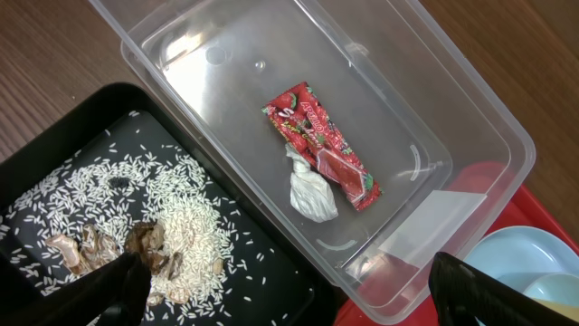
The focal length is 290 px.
<question>How much reach is still needed along the approach axis to get level with the red tray at column 526, row 212?</question>
<answer>8.2 in</answer>
<question>How much further along its pointing direction must the tool tip go to reach the level of the black tray at column 294, row 294?</question>
<answer>4.9 in</answer>
<question>Advance the TCP 20 in along its approach direction: would it remain short of the red snack wrapper at column 296, row 113? Answer yes or no.</question>
<answer>no</answer>
